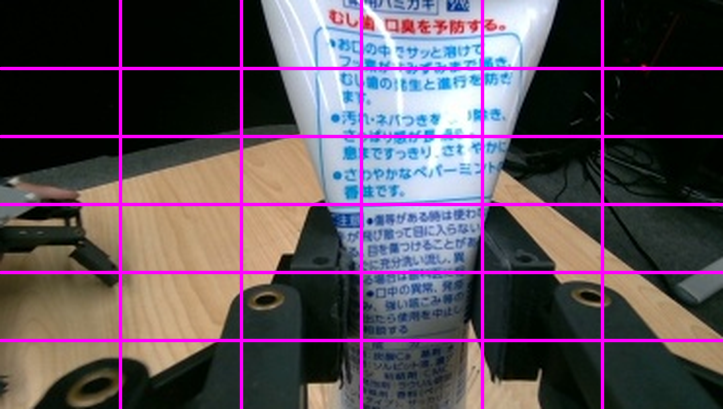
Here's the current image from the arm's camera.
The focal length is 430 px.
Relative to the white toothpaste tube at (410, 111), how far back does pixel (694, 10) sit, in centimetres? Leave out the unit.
74
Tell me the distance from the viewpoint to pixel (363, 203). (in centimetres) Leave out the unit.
8
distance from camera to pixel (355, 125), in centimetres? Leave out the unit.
7
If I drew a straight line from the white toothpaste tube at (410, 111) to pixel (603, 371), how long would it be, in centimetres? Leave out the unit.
5
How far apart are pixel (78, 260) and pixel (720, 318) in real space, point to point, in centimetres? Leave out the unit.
155
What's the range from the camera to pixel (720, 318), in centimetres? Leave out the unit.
120
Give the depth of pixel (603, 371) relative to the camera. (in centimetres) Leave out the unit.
5
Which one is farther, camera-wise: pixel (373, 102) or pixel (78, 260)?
pixel (78, 260)
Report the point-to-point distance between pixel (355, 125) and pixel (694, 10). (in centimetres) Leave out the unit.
105
